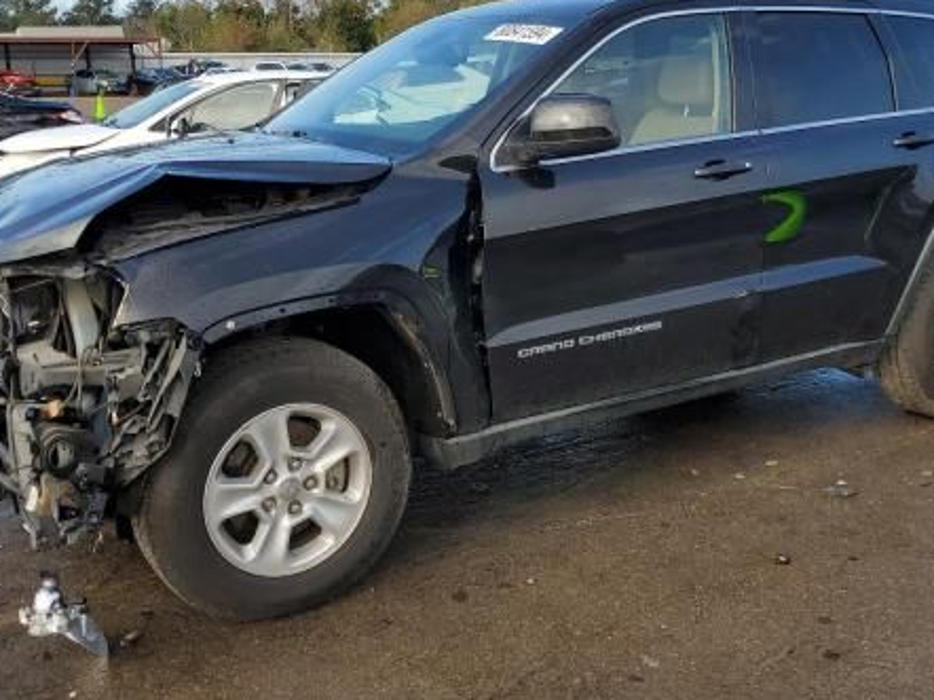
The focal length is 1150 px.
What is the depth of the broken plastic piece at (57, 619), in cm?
334.4
